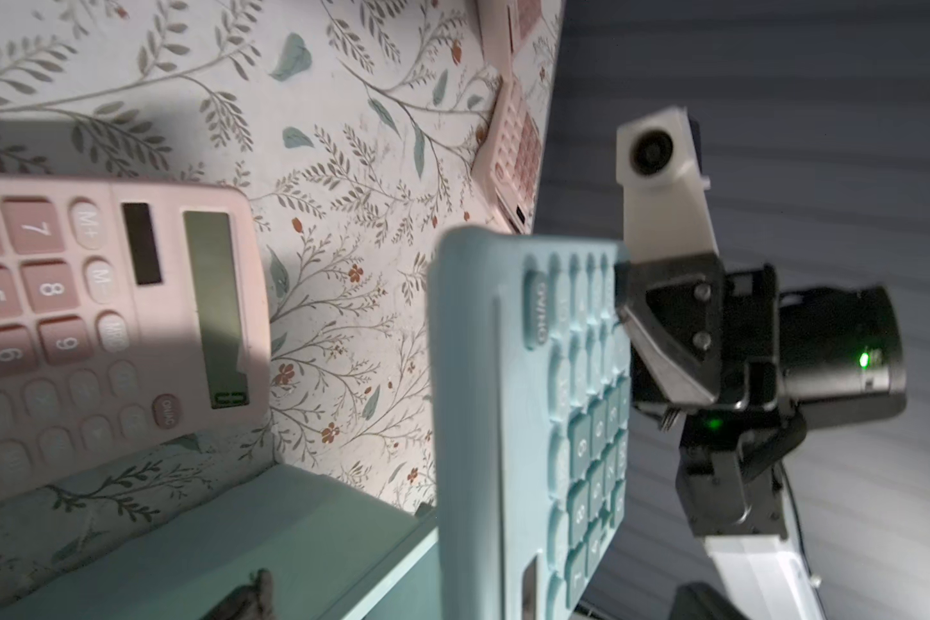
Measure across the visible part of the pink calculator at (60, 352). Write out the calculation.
Real size ≈ 11.8 cm
Endpoints: (60, 179), (60, 477)
Apparent size = 477 - 179 = 298 px
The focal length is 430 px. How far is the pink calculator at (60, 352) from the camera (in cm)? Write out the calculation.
Depth = focal length × real size / apparent size = 430 × 11.8 / 298 = 17.0 cm
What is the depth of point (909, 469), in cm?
52.5
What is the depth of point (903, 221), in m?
0.469
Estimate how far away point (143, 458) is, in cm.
23.7
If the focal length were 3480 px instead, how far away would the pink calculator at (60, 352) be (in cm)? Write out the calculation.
Depth = focal length × real size / apparent size = 3480 × 11.8 / 298 = 137.8 cm
